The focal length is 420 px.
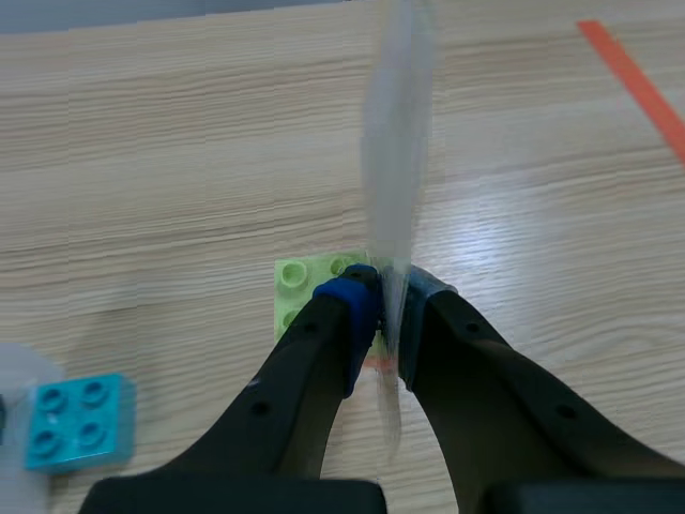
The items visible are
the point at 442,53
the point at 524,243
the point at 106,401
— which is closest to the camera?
the point at 106,401

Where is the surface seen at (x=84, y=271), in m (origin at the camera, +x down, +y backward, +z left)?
(0.003, -0.221, 0.139)

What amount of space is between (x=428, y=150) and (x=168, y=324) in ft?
0.585

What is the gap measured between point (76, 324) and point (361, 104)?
8.28 inches

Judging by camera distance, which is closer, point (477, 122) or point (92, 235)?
point (92, 235)

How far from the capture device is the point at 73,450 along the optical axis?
0.529ft

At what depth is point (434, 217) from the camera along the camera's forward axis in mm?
234

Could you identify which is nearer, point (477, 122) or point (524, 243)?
point (524, 243)

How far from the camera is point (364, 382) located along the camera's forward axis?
0.190 meters

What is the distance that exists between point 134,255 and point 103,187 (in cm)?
5.5

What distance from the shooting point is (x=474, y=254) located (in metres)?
0.223

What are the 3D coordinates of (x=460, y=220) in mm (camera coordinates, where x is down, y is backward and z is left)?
(-25, -233, -63)

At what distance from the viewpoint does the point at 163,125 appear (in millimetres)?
272

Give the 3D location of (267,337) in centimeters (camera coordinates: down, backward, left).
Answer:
(3.5, -20.2, 3.8)

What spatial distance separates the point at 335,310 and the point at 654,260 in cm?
20.4

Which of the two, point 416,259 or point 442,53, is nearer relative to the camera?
point 416,259

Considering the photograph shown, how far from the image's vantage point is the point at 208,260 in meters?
0.222

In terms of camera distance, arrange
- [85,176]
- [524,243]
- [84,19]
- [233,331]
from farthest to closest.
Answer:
[84,19] > [85,176] > [524,243] > [233,331]

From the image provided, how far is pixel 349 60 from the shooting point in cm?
30.1

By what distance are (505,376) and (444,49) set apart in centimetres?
29.5

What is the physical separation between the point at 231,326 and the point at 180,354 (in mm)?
27

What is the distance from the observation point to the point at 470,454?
85 mm

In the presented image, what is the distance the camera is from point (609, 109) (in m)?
0.273
